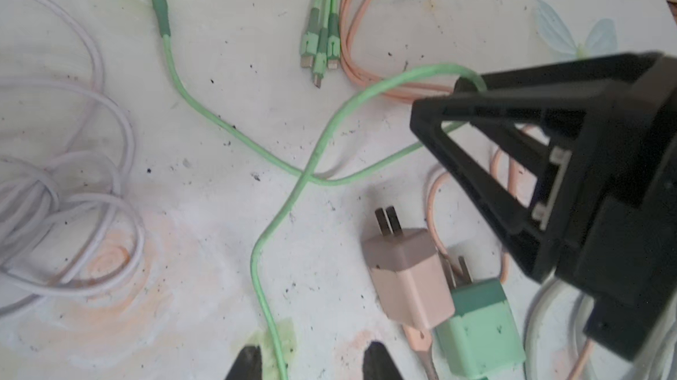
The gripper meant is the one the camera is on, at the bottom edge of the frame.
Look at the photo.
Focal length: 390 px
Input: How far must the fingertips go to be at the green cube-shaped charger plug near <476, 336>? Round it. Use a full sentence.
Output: The gap between the jaw tips and the green cube-shaped charger plug near <476, 336> is about 0.17 m.
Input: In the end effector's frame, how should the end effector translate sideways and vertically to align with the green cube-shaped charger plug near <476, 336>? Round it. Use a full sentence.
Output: The in-plane displacement from the gripper axis to the green cube-shaped charger plug near <476, 336> amounts to 0.09 m right and 0.11 m down.
